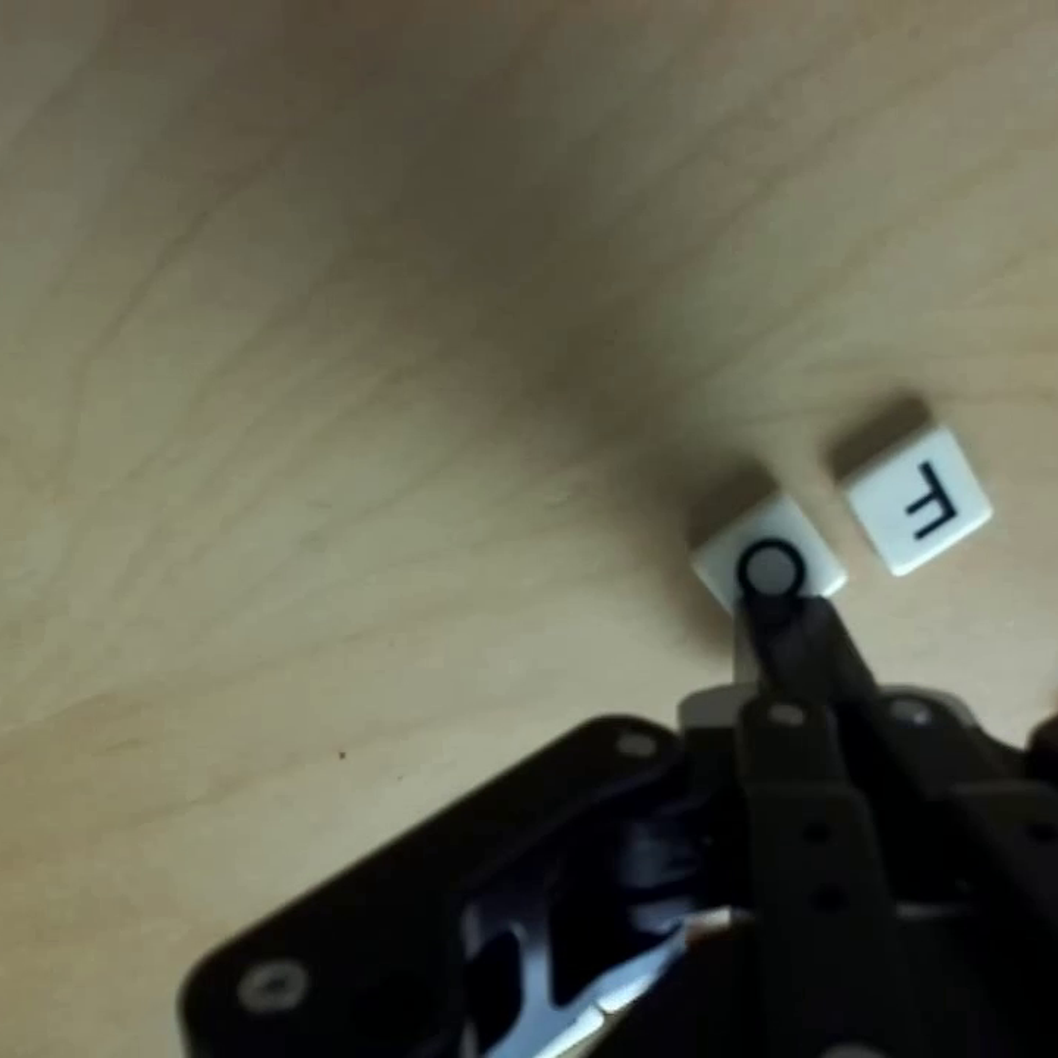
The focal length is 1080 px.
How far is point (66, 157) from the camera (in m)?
0.139
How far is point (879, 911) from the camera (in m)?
0.088
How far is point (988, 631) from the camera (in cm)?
18.2
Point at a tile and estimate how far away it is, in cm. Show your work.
Position in the image: (914, 494)
Edges: (866, 530), (971, 469)
Apparent size = sqrt((971 - 866)^2 + (530 - 469)^2) = 121 px
Real size ≈ 1.9 cm
Distance = focal length * real size / apparent size = 1080 * 1.9 / 121 = 17.0 cm
